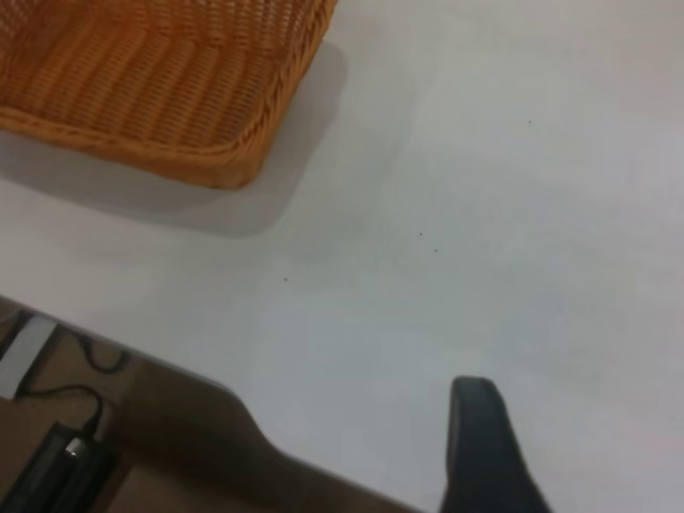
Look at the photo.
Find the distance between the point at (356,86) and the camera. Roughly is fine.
52 centimetres.
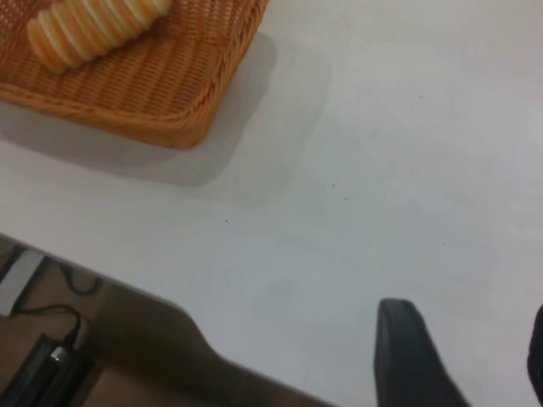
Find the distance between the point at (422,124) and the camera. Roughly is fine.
49 centimetres.
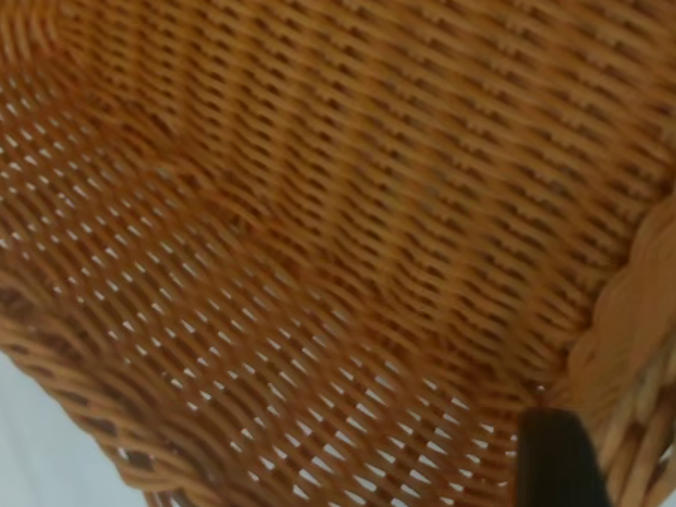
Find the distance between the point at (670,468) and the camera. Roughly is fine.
14 centimetres.
